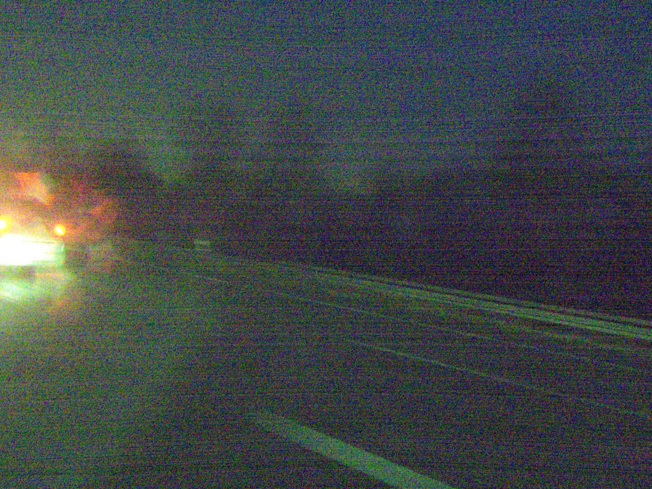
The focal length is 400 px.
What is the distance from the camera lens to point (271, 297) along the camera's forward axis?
12.0 m

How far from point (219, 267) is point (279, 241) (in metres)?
6.28

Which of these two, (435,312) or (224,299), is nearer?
(224,299)

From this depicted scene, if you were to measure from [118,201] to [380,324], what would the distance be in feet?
112

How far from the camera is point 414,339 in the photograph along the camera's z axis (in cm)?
839

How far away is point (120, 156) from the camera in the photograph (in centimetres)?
3607

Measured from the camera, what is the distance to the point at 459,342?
8.68 meters

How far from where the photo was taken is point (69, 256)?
9405 mm

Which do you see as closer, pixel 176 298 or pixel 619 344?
pixel 176 298

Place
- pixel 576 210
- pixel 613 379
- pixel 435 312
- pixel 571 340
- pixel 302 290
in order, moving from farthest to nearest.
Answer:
pixel 576 210 → pixel 302 290 → pixel 435 312 → pixel 571 340 → pixel 613 379

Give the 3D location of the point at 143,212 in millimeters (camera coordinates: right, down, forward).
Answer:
(-15687, -2610, 35506)

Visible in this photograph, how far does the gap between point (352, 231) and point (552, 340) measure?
12386 mm

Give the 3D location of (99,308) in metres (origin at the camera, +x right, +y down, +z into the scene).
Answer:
(-4.05, 1.10, 7.35)

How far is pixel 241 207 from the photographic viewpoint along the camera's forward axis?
30.0m

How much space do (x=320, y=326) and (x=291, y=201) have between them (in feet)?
71.0

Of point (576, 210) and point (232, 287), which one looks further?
point (576, 210)

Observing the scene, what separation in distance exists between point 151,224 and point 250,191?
1079 cm

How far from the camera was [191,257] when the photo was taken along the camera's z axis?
77.5 ft

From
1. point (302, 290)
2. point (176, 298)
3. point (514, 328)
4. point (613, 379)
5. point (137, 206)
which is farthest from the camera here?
point (137, 206)

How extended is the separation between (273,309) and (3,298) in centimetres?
496

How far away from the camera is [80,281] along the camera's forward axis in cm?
982

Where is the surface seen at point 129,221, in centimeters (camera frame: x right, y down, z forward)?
(-1683, -190, 3542)

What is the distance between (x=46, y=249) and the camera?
9045 mm
